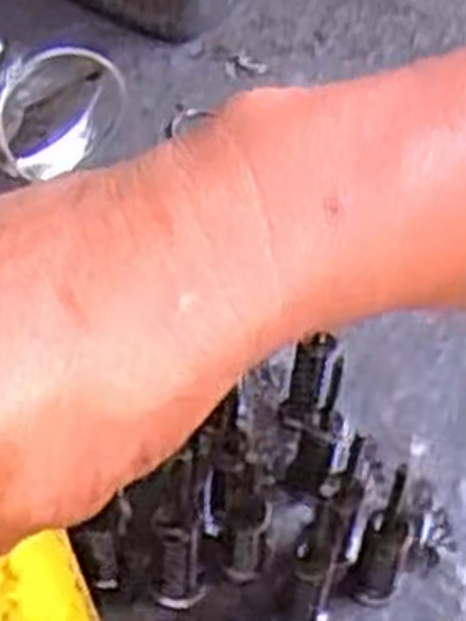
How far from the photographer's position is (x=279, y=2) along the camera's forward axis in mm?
920

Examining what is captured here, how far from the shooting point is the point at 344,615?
0.639 meters

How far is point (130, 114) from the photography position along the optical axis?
85.1cm

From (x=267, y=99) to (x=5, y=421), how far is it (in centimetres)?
9.0

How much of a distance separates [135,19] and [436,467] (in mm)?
398

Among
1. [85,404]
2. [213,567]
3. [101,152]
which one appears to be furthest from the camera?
[101,152]

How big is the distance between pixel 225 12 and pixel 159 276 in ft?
2.209

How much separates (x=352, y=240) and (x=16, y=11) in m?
0.723

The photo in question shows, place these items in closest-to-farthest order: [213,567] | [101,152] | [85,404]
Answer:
[85,404] → [213,567] → [101,152]

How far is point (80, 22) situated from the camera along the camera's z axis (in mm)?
902

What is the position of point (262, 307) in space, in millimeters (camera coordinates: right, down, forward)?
(6, -1, 255)

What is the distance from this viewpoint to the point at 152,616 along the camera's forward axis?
629 mm

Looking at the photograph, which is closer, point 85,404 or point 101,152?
point 85,404

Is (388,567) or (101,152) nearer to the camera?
(388,567)

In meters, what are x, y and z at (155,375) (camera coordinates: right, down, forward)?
(-0.016, 0.013, 0.253)

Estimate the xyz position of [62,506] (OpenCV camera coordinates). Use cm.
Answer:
(-3.7, 4.2, 26.9)

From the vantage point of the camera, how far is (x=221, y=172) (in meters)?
0.260

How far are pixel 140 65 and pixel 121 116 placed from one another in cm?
5.0

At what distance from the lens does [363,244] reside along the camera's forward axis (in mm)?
258

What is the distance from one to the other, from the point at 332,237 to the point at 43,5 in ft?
2.320

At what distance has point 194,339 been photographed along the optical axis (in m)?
0.253

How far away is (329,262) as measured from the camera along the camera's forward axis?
0.257 m
